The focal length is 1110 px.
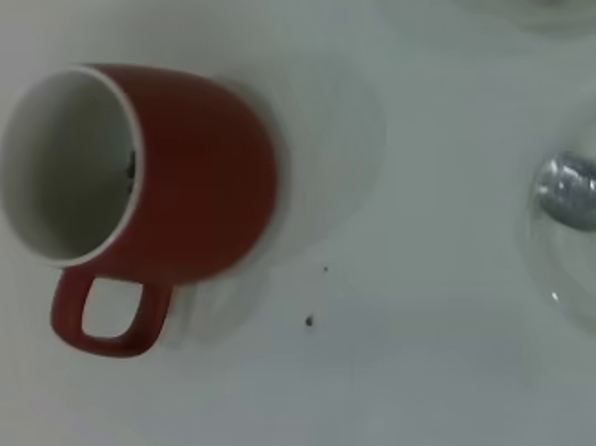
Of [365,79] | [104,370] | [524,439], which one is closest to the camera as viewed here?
[524,439]

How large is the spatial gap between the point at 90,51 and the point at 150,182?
165 mm

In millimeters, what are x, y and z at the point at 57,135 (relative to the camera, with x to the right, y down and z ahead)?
(-98, -36, 464)

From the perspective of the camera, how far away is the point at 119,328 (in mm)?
540

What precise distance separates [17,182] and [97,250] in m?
0.06

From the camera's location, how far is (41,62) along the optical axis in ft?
1.90

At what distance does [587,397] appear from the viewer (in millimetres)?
405

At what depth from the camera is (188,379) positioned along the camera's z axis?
513 mm

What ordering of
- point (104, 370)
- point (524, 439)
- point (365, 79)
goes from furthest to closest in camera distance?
point (104, 370) → point (365, 79) → point (524, 439)

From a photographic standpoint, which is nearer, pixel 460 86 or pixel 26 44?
pixel 460 86

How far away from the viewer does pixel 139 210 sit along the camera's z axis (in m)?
0.42

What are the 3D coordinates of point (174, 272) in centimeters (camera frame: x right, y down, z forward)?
(-5.1, 2.0, 46.1)

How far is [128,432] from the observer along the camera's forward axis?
532 mm

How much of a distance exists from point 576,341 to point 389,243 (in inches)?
3.54

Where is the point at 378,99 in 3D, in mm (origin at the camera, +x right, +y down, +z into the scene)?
(34, -52, 465)

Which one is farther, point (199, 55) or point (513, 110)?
point (199, 55)

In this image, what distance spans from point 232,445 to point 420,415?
97mm

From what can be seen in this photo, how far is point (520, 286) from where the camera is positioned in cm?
42.3

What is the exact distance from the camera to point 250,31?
0.51m

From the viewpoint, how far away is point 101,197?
48.9 cm

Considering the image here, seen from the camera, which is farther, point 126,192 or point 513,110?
point 126,192

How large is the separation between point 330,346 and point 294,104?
0.11 metres

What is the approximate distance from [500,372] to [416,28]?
5.73 inches
